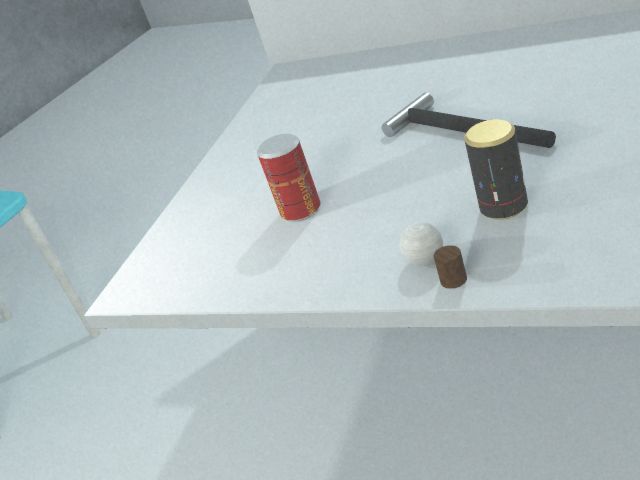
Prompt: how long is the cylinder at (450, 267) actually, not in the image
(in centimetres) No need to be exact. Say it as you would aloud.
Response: five centimetres

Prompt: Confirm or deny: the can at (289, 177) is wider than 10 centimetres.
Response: no

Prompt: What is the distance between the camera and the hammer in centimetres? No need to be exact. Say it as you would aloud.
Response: one hundred thirty-three centimetres

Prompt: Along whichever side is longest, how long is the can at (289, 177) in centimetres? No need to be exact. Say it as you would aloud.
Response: thirteen centimetres

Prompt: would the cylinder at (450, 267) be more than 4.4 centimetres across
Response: no

